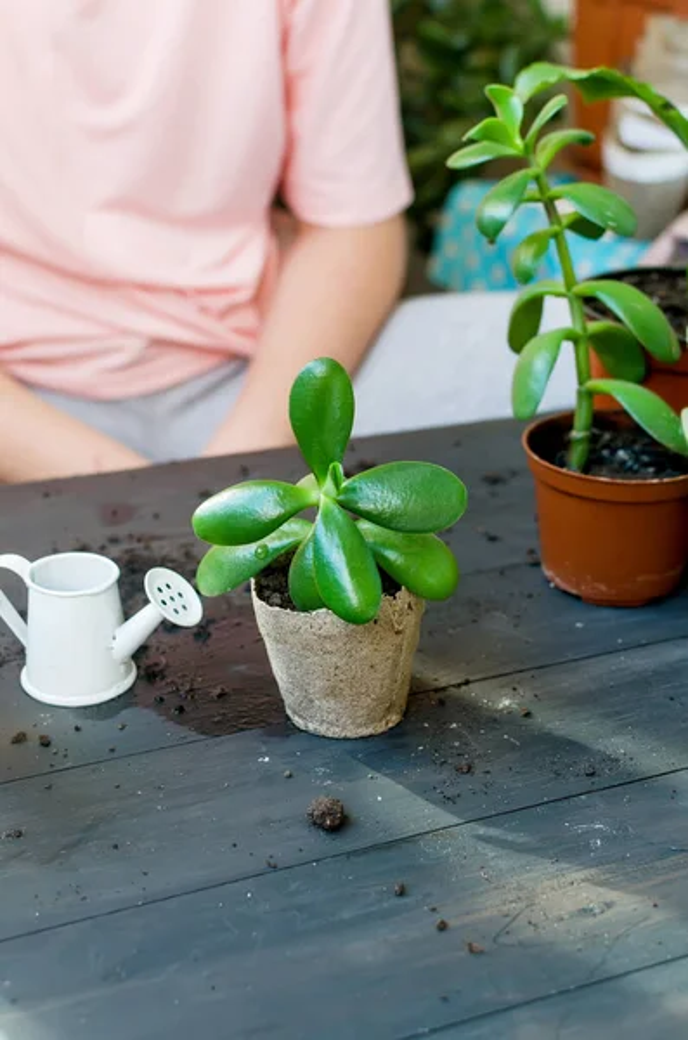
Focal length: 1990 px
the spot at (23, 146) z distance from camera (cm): 113.1
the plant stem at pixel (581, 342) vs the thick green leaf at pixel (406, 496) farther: plant stem
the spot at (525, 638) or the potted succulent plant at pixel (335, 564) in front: potted succulent plant at pixel (335, 564)
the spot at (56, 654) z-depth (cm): 79.0
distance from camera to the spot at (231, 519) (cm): 72.9
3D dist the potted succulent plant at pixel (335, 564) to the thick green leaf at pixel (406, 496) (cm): 3.7
